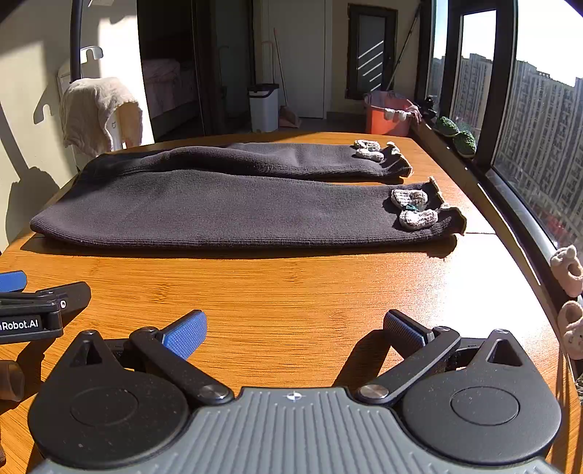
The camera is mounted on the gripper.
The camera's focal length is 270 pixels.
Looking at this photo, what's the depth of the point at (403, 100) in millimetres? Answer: 1846
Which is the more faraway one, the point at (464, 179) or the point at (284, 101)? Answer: point at (284, 101)
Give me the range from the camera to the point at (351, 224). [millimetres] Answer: 217
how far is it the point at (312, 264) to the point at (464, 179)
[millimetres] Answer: 1313
